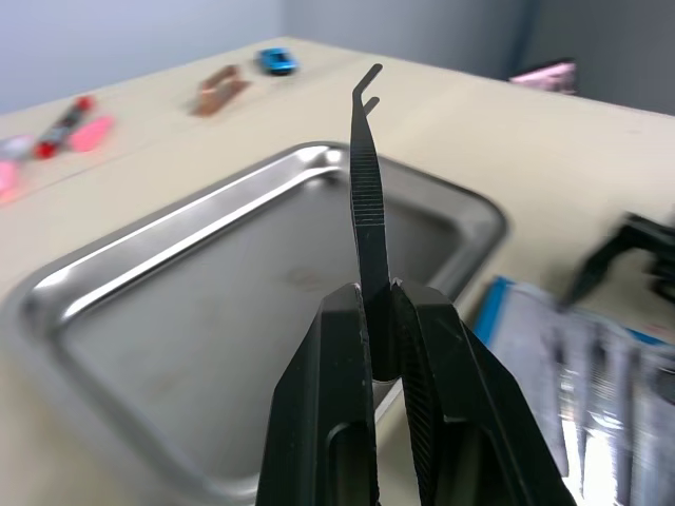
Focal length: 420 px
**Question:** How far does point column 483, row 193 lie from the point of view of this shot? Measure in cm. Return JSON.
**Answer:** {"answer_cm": 39.0}

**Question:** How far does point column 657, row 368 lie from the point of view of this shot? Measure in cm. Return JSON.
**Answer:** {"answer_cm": 23.8}

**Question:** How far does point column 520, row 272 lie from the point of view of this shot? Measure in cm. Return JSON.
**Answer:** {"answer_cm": 30.2}

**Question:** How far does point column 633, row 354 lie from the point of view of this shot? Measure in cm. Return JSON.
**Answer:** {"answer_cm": 24.5}

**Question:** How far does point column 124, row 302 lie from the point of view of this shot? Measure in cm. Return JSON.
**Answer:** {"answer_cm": 26.7}

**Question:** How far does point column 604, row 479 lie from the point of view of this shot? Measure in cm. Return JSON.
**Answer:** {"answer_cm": 18.6}

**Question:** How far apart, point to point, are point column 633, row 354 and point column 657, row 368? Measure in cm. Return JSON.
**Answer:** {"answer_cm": 1.3}

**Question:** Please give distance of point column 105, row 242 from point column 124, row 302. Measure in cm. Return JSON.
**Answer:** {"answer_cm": 4.8}

